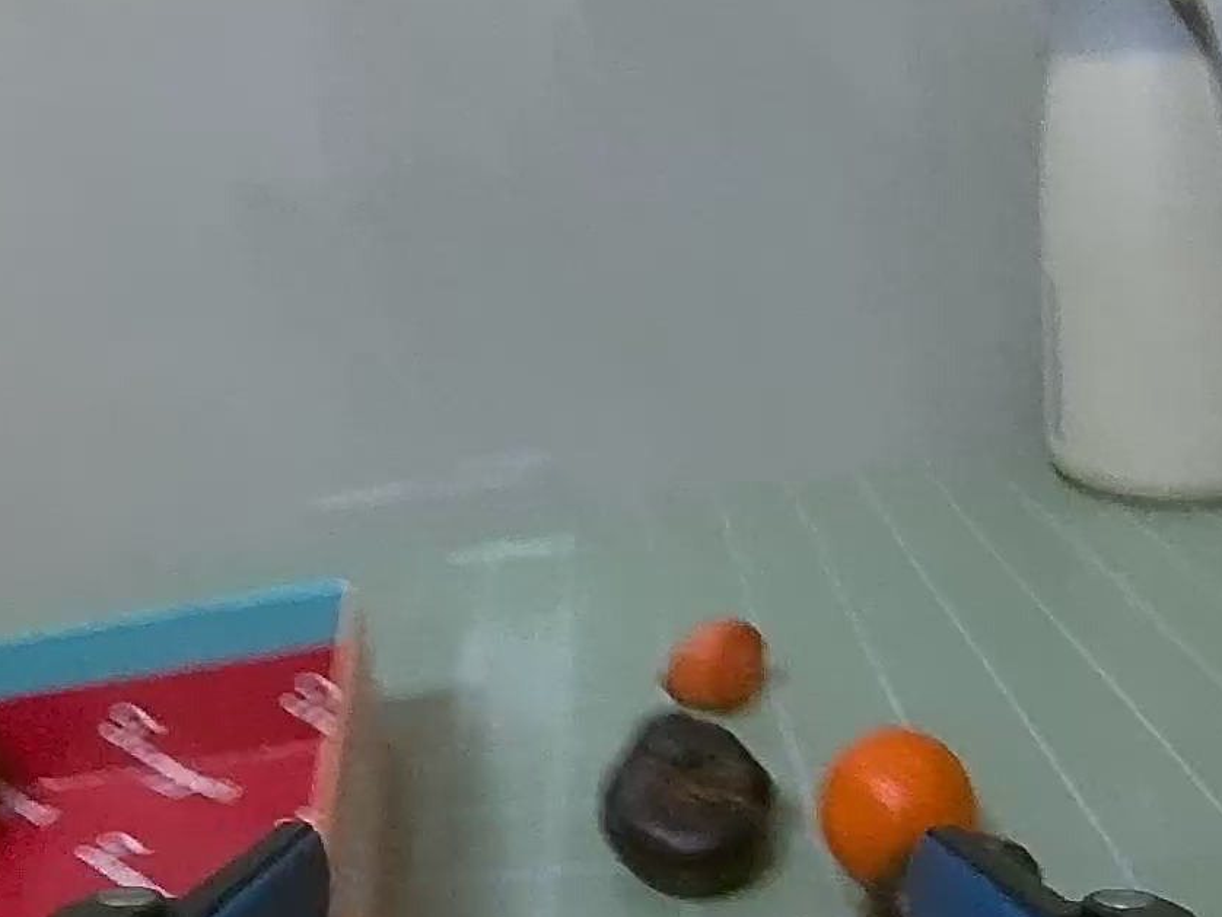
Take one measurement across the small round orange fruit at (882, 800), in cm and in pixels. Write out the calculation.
True size: about 3.7 cm
Endpoints: (825, 835), (956, 757)
Size in pixels = sqrt((956 - 825)^2 + (835 - 757)^2) = 152 px
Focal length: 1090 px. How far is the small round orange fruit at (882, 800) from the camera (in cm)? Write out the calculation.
Depth = focal length * true size / size in pixels = 1090 * 3.7 / 152 = 26.5 cm
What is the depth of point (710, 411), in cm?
59.1
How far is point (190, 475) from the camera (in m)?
0.611
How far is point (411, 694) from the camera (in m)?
0.407
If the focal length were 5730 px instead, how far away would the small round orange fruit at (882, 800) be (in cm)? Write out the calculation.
Depth = focal length * true size / size in pixels = 5730 * 3.7 / 152 = 139.5 cm
